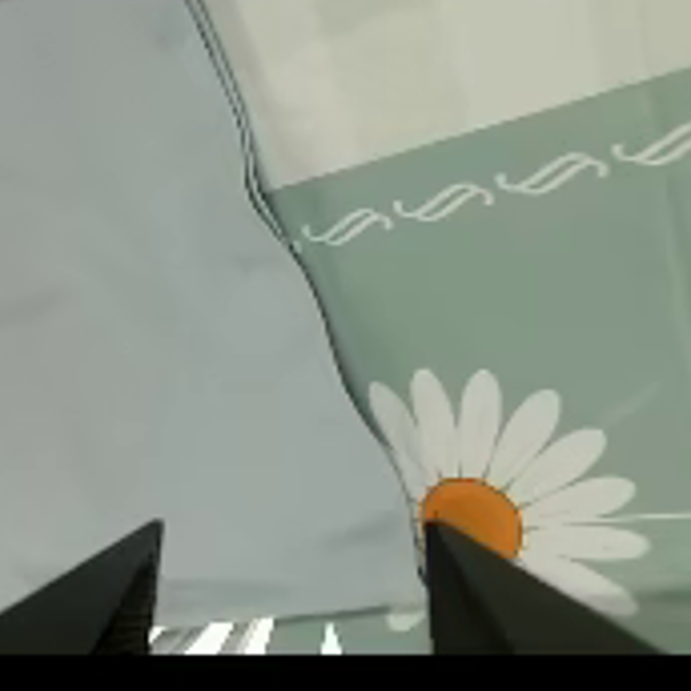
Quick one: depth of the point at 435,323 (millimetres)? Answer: 322 millimetres
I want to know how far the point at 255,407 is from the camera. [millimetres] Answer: 362 millimetres
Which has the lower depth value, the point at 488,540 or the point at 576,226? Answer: The point at 576,226
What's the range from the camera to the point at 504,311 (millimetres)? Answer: 311 millimetres
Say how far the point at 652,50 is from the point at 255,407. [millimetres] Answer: 188 millimetres
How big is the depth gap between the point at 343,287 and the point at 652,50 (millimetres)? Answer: 62 millimetres
